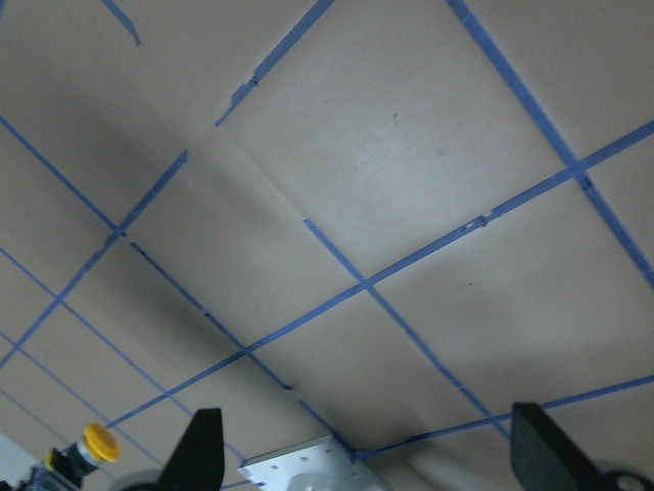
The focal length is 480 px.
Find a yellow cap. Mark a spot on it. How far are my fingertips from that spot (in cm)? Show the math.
Where the fingertips would meet: pixel (364, 416), depth ≈ 16.0 cm
Yellow cap: pixel (103, 447), depth ≈ 51.2 cm
Ahead = object depth - fingertip depth = 51.2 - 16.0 = 35.2 cm
Right of the fingertips ≈ -25.5 cm
Down from the fingertips ≈ 16.0 cm
Distance = √(ahead² + right² + down²) = √(35.2² + (-25.5)² + 16.0²) = 46.3 cm
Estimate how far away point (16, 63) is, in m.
0.532
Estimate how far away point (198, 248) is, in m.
0.601
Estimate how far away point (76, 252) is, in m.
0.686
